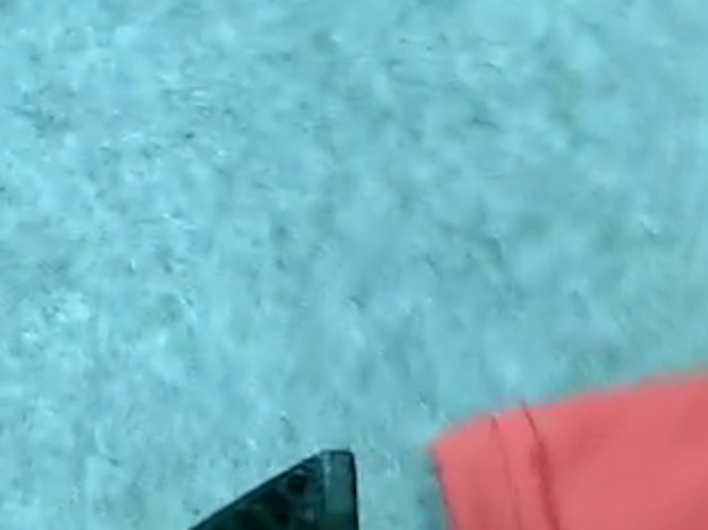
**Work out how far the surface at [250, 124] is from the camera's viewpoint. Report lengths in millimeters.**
180 millimeters

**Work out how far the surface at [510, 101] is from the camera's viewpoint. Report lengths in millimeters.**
177 millimeters

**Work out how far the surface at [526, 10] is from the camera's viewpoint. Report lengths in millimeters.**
179 millimeters

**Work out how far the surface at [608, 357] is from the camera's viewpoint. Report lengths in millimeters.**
169 millimeters

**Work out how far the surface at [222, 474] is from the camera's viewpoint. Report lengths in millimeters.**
171 millimeters

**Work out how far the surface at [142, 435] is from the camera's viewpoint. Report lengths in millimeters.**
174 millimeters

